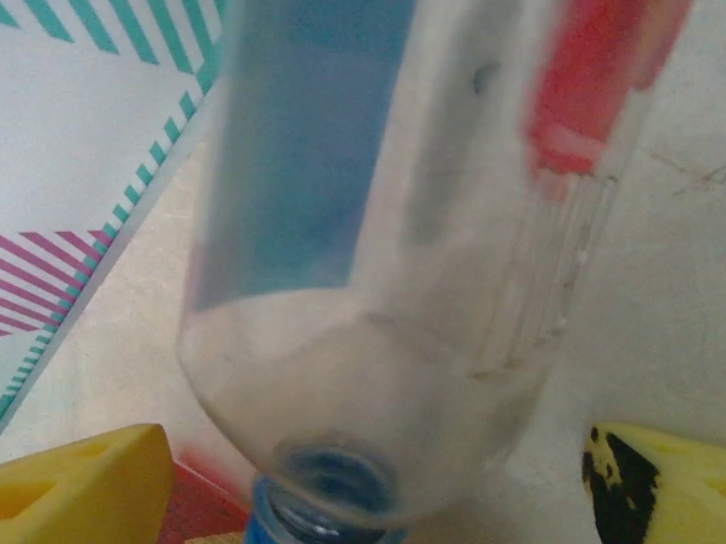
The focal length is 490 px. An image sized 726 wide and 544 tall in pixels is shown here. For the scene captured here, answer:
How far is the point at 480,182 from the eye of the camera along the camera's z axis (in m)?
0.10

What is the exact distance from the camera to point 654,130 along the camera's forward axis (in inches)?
3.23

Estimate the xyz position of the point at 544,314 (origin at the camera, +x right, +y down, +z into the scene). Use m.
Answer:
(0.036, 0.008, 0.097)

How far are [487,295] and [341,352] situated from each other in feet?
0.12

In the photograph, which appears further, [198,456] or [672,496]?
[198,456]

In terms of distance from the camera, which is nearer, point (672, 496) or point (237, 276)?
point (672, 496)

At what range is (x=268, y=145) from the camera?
126 mm

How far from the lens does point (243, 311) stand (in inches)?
5.19

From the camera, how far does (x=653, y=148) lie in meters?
0.08

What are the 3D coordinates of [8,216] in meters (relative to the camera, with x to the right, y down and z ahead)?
(-0.125, -0.020, 0.171)

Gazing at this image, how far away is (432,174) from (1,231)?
0.16m

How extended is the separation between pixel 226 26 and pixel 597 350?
13.0cm

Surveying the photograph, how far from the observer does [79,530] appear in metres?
0.07

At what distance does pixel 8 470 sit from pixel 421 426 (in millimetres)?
72

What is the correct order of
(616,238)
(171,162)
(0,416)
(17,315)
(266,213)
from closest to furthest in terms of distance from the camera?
(616,238) < (266,213) < (171,162) < (17,315) < (0,416)

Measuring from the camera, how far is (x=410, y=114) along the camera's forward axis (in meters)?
0.11

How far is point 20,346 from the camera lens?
25.4cm
